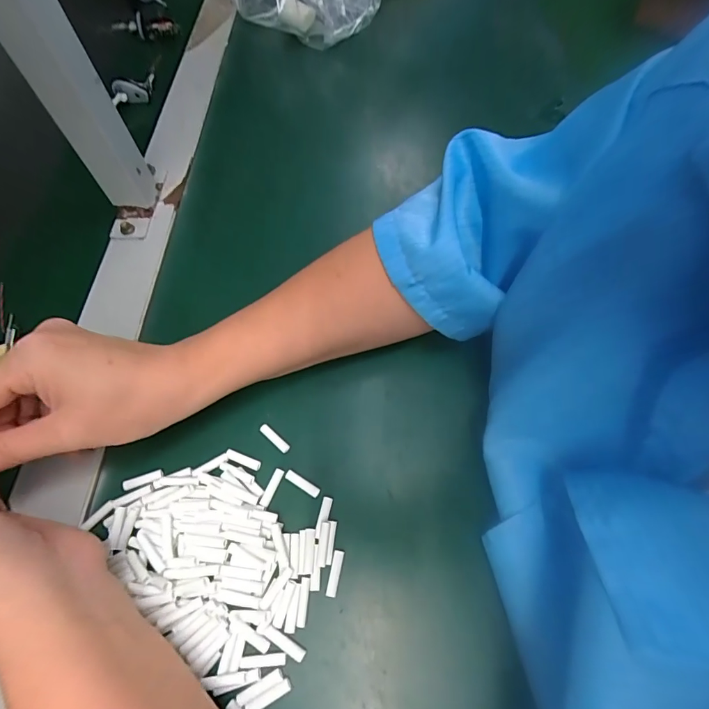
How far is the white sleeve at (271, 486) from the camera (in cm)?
24.2
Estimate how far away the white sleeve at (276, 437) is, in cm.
25.6
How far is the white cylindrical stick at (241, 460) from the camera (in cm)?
24.9
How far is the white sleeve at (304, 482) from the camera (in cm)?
24.3
